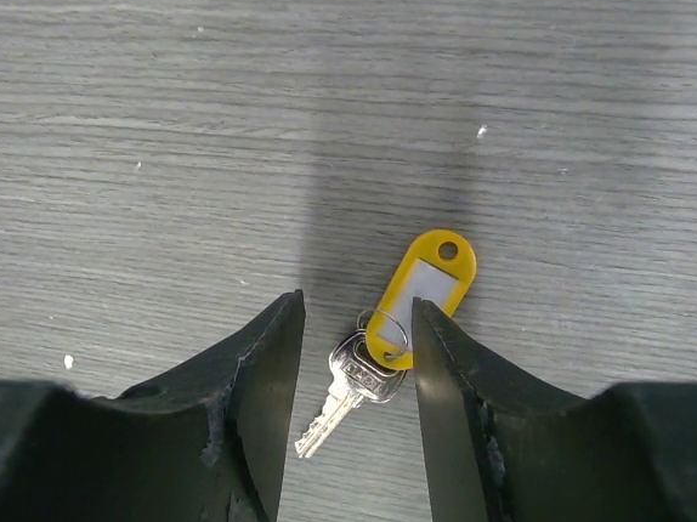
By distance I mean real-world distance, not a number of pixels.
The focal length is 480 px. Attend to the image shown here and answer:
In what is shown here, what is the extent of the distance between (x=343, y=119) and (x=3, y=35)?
0.12m

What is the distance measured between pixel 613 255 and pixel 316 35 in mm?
111

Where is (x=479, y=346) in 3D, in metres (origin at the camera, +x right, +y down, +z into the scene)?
(0.028, 0.018, 0.102)

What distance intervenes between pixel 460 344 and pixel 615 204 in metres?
0.07

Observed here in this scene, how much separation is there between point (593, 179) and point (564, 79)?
3.0 cm

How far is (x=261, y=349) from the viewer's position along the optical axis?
0.328 ft

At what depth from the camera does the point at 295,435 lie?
0.17 m

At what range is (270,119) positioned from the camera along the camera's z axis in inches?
5.92

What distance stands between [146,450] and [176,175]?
0.412ft

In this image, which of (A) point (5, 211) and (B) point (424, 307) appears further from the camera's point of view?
(A) point (5, 211)

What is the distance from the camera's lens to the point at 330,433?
16.9 cm

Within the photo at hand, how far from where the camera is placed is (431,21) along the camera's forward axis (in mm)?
135

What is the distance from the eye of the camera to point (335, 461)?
0.17 m

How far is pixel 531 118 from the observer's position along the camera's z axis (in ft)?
0.44

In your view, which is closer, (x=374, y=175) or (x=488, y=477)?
(x=488, y=477)

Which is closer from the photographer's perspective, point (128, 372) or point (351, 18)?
point (351, 18)

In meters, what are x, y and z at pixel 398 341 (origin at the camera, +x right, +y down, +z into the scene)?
(0.016, 0.025, 0.150)

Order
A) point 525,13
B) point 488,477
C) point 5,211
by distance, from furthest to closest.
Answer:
point 5,211 → point 525,13 → point 488,477

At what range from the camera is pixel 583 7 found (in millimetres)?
126

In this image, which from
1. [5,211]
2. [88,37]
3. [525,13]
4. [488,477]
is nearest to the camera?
[488,477]

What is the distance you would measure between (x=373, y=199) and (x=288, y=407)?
66mm

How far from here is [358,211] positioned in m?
0.15

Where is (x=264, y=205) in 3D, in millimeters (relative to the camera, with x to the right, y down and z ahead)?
(-28, -18, 157)
